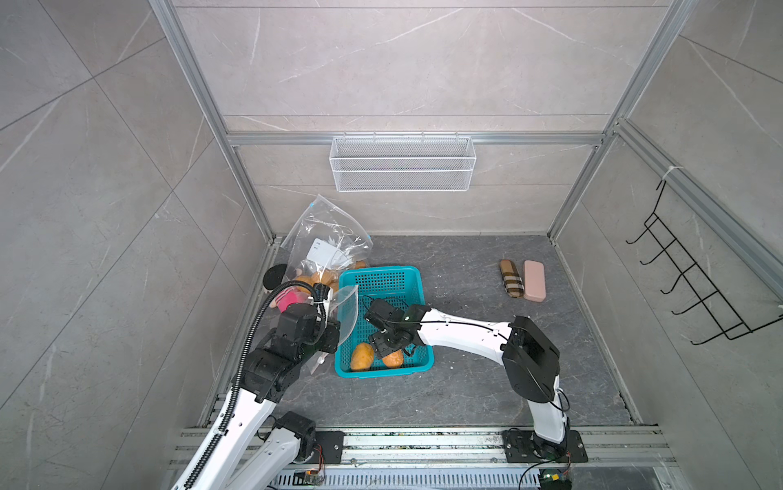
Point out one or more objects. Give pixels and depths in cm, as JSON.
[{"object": "black wire hook rack", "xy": [731, 326], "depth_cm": 59.7}, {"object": "brown cylindrical bottle", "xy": [513, 282], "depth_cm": 104.8}, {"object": "pink rectangular box", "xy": [534, 290], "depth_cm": 103.1}]
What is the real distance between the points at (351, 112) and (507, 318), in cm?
82.0
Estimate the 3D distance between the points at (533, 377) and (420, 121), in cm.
76.2
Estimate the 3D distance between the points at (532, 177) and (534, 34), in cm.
43.8
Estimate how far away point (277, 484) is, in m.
0.71
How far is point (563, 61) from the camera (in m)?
0.79
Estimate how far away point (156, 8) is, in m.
0.68
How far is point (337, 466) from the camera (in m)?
0.72
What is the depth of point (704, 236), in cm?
67.2
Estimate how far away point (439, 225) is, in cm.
124.1
